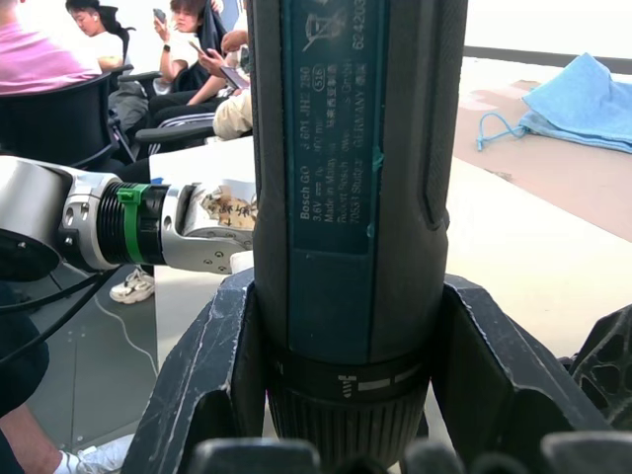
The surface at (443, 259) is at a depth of 0.069 m.
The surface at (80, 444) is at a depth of 1.077 m.
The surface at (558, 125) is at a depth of 0.533 m.
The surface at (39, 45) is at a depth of 1.175 m.
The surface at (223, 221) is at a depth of 0.243 m.
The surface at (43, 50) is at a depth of 1.183 m.
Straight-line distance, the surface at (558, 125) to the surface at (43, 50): 1.393 m.
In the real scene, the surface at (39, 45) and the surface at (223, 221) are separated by 1.336 m, point to point.
